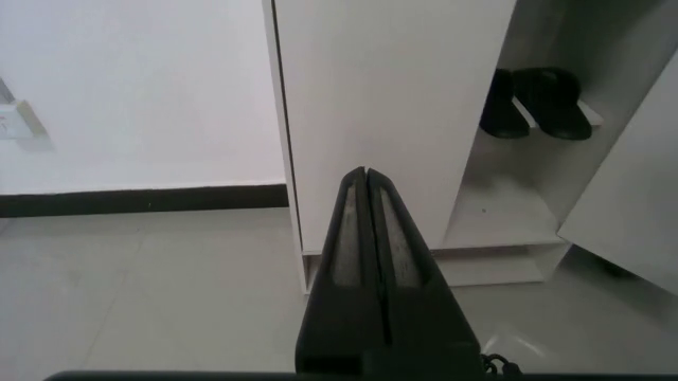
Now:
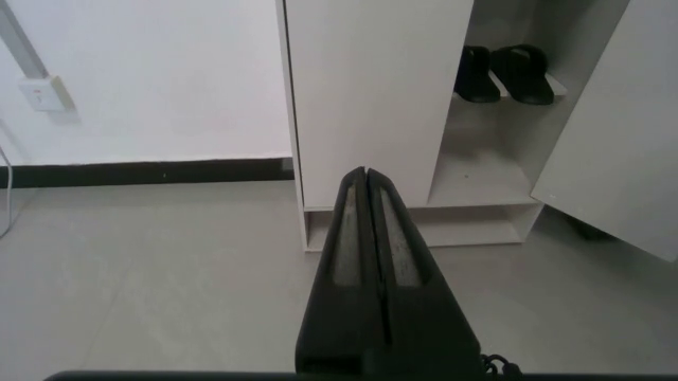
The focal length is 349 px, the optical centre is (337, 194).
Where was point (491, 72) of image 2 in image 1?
[515, 99]
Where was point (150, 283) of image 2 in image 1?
[131, 333]
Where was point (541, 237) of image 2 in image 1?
[567, 278]
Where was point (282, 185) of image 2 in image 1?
[278, 213]
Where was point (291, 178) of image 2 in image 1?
[289, 206]
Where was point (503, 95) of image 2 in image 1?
[531, 126]
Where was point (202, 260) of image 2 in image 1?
[190, 305]
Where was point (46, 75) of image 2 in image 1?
[11, 100]
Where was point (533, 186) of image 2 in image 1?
[560, 225]
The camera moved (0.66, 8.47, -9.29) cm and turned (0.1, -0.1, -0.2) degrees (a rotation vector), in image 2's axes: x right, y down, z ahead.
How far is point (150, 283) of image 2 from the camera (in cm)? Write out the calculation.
Match in image 1: (131, 333)
Lens distortion: small
Corrected for the turn = (131, 333) rotated by (-0.1, 0.1, 0.2) degrees = (131, 333)
Parallax in y = 333 - 283 = 50 px
Pixels from centre = 333 - 194 = 139 px
Depth = (focal length × move down - pixels from centre × move ahead) / parallax = (349 × 8.47 - 139 × (-9.29)) / 50 = (2956.03 - (-1291.31)) / 50 = 4247.34 / 50 = 84.9 cm
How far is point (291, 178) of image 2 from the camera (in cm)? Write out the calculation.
Match in image 1: (289, 206)
Lens distortion: small
Corrected for the turn = (289, 206) rotated by (-0.1, 0.1, 0.2) degrees = (290, 206)
Parallax in y = 206 - 178 = 28 px
Pixels from centre = 206 - 194 = 12 px
Depth = (focal length × move down - pixels from centre × move ahead) / parallax = (349 × 8.47 - 12 × (-9.29)) / 28 = (2956.03 - (-111.48)) / 28 = 3067.51 / 28 = 109.6 cm
